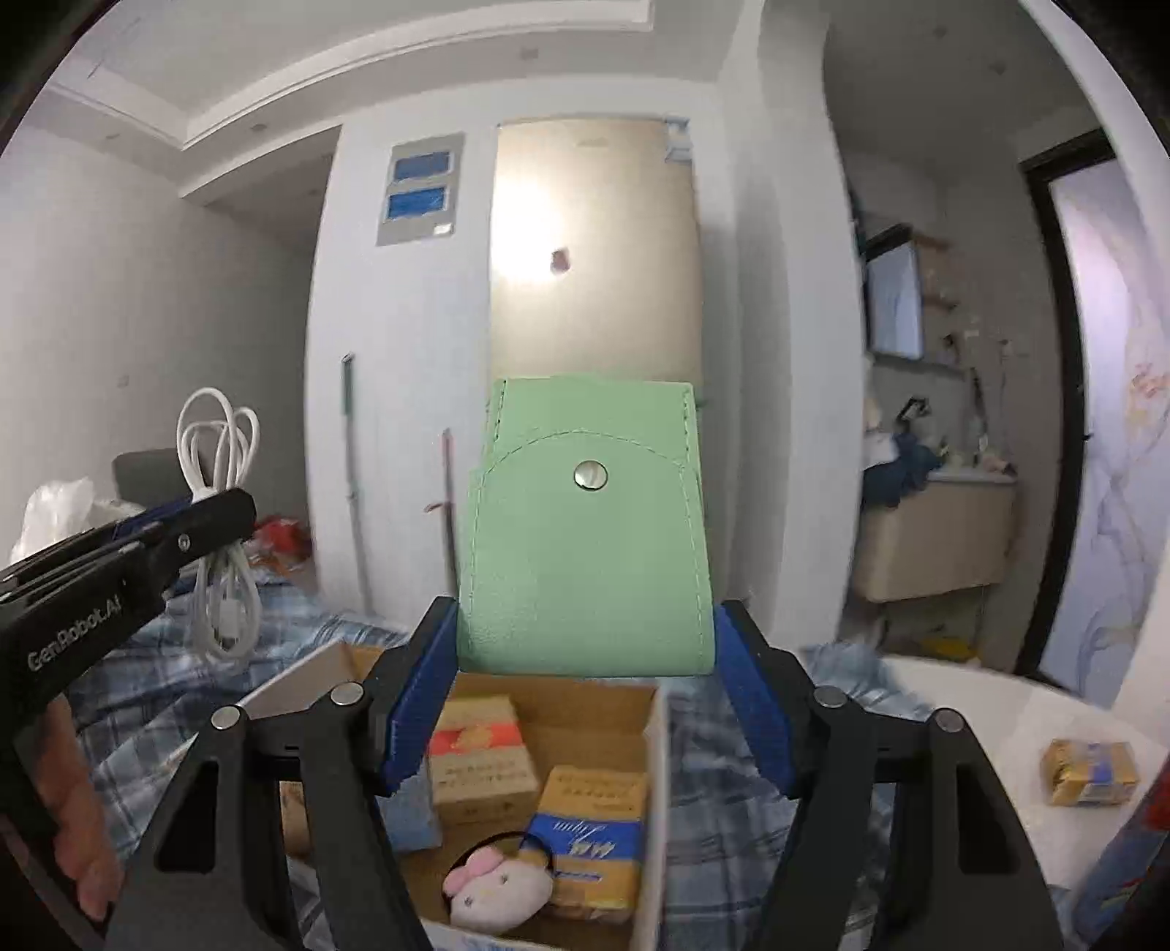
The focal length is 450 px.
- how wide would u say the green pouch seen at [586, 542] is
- 7 cm
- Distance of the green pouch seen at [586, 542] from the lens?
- 12 cm
